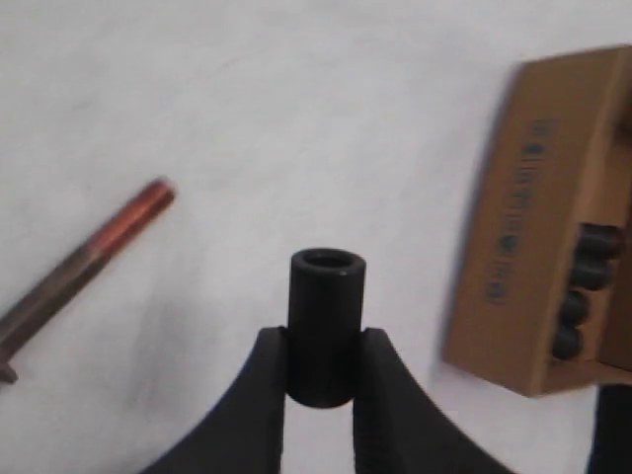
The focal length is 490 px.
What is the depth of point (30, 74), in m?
0.121
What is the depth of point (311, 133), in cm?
16.6
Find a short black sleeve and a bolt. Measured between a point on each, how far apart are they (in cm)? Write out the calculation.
Short black sleeve: at (328, 286), depth ~ 10.4 cm
Bolt: at (83, 268), depth ~ 13.4 cm
Difference across the image ~ 6.7 cm
Depth difference = 13.4 - 10.4 = 3.0 cm
Total distance = sqrt(difference across the image**2 + depth difference**2) = sqrt(6.7**2 + 3.0**2) = 7.3 cm
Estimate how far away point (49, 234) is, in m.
0.133
